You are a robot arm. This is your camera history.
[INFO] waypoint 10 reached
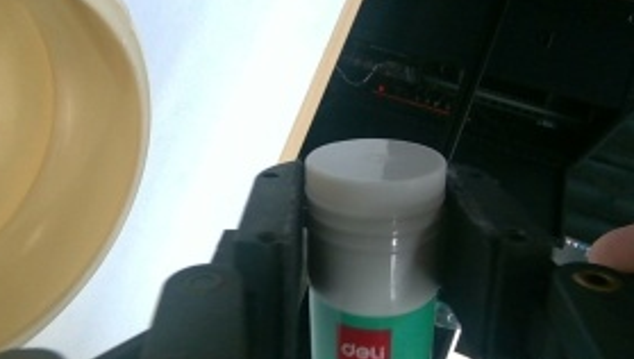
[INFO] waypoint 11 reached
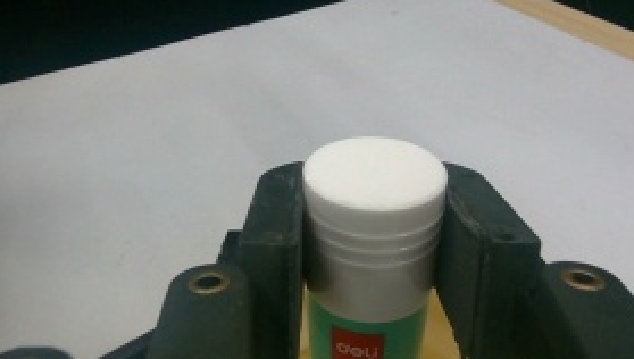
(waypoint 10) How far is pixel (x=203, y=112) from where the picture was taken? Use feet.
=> 1
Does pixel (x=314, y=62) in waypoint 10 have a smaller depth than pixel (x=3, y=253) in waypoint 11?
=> no
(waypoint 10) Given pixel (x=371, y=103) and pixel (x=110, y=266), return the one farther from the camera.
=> pixel (x=371, y=103)
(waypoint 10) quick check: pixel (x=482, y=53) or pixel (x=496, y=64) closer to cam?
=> pixel (x=482, y=53)
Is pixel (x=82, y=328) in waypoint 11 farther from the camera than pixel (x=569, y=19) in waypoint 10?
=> no
